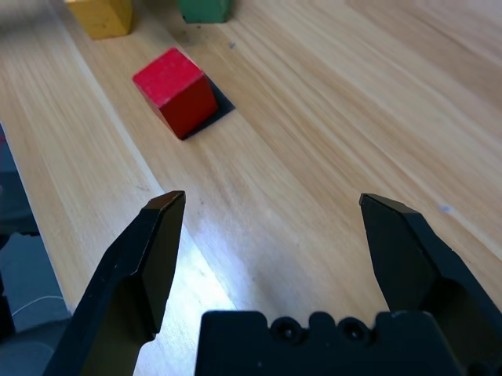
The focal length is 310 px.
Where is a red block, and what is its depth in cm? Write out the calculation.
Position in the image: (174, 91)
Edges: (154, 60), (202, 123)
Size in the image = √((202 − 154)² + (123 − 60)²) = 79 px
Real size ≈ 5.6 cm
Distance from the camera = focal length × real size ÷ size in the image = 310 × 5.6 ÷ 79 = 22.0 cm
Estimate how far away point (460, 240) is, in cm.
18.2
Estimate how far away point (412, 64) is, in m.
0.240
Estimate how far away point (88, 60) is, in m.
0.298
